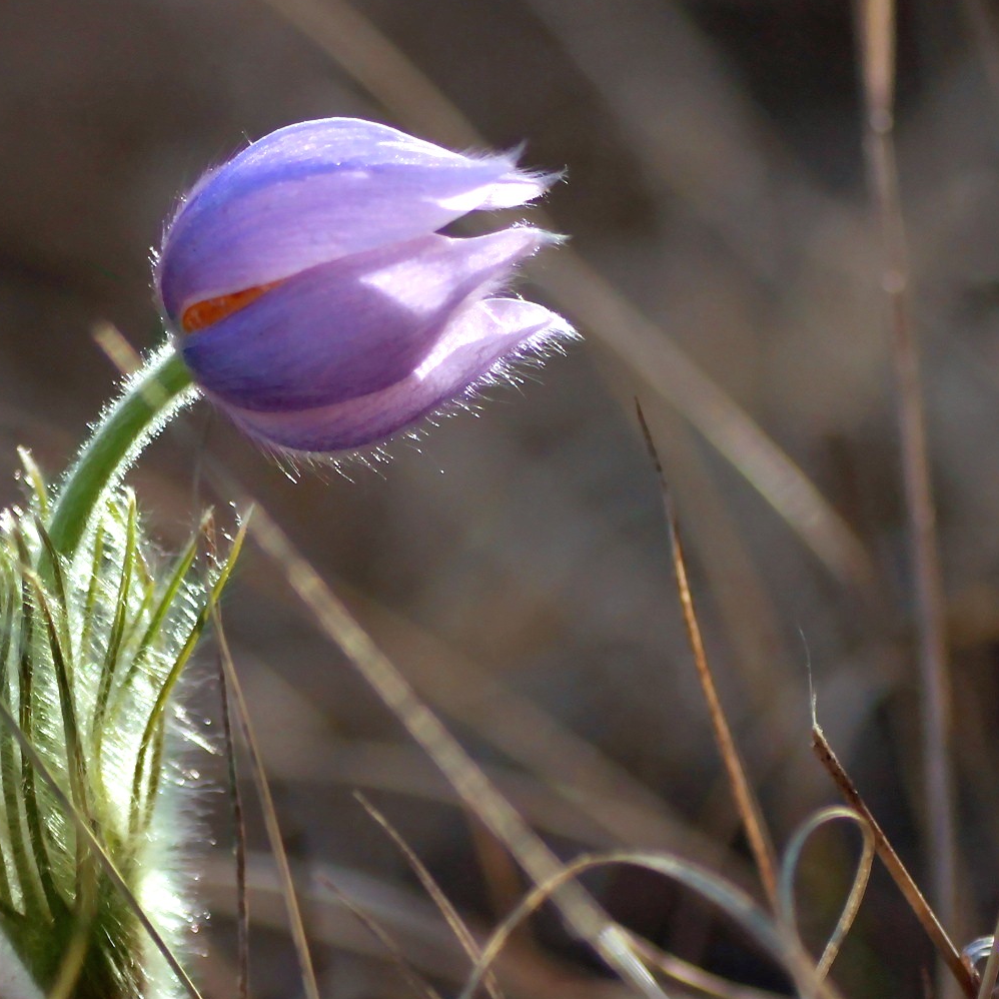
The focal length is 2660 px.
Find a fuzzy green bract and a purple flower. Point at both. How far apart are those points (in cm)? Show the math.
Fuzzy green bract: pixel (41, 751), depth ~ 22.3 cm
Purple flower: pixel (346, 281), depth ~ 21.2 cm
Difference across the image ~ 4.6 cm
Depth difference = 22.3 - 21.2 = 1.1 cm
Straight-line distance = sqrt(difference across the image**2 + depth difference**2) = sqrt(4.6**2 + 1.1**2) = 4.7 cm
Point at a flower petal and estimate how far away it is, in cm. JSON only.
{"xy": [321, 203], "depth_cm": 21.1}
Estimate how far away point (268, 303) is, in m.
0.21
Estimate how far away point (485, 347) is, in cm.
21.9
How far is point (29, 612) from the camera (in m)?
0.22
